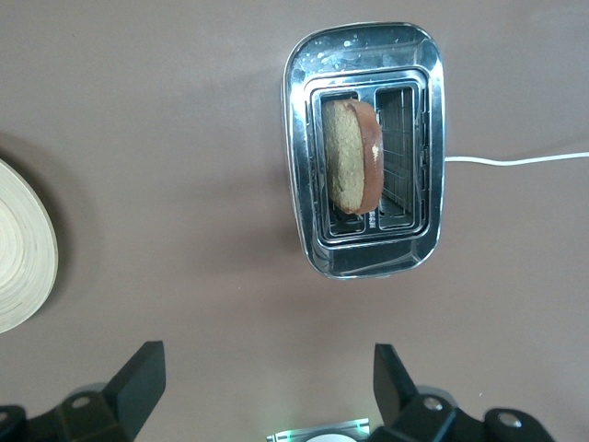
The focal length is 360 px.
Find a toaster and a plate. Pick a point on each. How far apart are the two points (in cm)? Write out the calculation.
Toaster: at (363, 262), depth ≈ 37.9 cm
Plate: at (18, 250), depth ≈ 52.1 cm
Gap across the image ≈ 48.2 cm
Depth gap = 52.1 − 37.9 = 14.2 cm
Total distance = √(gap across the image² + depth gap²) = √(48.2² + 14.2²) = 50.2 cm
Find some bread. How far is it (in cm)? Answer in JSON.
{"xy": [350, 157], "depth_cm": 32.7}
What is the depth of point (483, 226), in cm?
57.4
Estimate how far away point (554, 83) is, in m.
0.52
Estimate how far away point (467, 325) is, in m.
0.63
